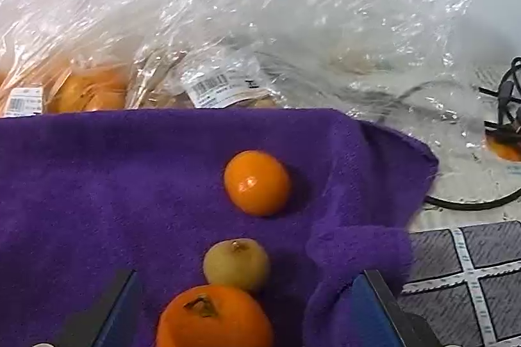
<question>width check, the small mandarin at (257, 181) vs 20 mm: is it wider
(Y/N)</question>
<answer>Y</answer>
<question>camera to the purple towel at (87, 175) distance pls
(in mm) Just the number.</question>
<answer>247</answer>
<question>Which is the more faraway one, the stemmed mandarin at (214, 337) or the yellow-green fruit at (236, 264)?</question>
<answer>yellow-green fruit</answer>
